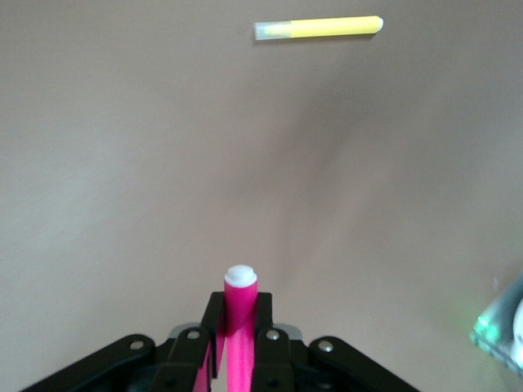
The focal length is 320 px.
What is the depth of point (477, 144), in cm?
38.7
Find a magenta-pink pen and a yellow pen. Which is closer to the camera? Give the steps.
Magenta-pink pen: pixel (240, 278), depth ≈ 14.1 cm
Yellow pen: pixel (358, 24), depth ≈ 32.0 cm
Compare the depths: 14.1 < 32.0
Closer: magenta-pink pen
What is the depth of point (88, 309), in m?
0.346
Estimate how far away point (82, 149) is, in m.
0.306
